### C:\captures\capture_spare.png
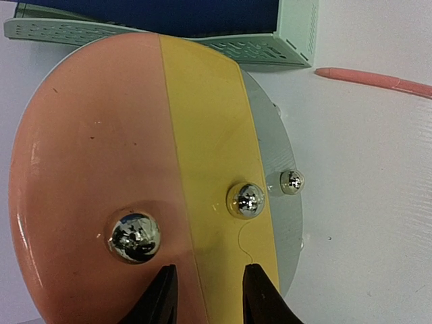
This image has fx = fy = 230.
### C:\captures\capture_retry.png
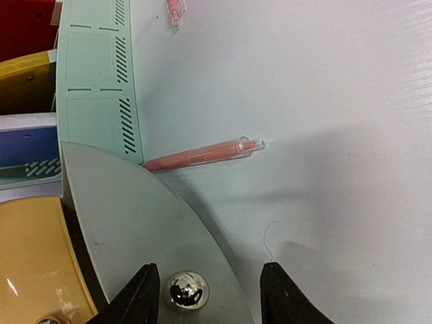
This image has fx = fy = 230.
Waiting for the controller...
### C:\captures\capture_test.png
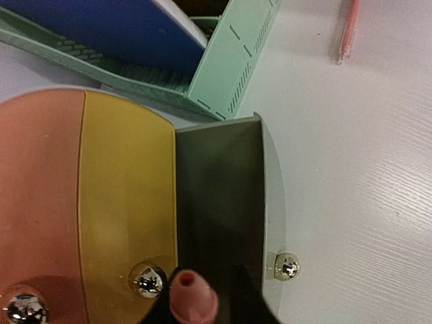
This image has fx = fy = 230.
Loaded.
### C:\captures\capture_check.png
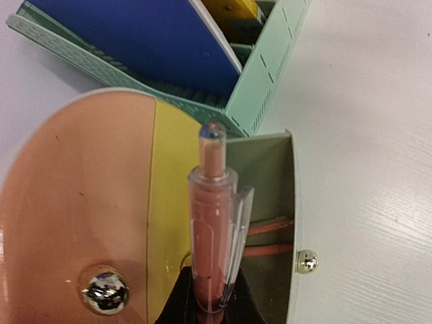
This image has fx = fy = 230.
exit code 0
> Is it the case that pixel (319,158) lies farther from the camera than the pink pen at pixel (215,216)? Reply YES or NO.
YES
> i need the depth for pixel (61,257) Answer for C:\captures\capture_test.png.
Roughly 83 mm.
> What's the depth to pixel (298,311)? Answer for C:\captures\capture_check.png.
Looks like 212 mm.
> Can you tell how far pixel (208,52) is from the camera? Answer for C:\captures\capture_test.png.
Close to 183 mm.
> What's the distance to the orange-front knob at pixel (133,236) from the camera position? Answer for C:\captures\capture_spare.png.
77 mm, roughly.
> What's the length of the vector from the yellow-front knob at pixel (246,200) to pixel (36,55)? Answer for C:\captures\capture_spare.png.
Just about 393 mm.
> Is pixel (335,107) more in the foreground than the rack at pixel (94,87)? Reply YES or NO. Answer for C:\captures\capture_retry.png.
YES
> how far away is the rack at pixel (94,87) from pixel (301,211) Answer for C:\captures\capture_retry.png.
About 220 mm apart.
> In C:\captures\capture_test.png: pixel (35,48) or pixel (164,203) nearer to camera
Going with pixel (164,203).
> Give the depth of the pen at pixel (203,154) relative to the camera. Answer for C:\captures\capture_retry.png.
The pen at pixel (203,154) sits about 162 mm away.
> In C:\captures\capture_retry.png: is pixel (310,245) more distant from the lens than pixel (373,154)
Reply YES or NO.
YES
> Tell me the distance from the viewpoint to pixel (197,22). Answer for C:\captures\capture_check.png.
About 159 mm.
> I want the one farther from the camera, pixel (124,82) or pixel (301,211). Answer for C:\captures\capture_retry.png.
Farther: pixel (124,82)
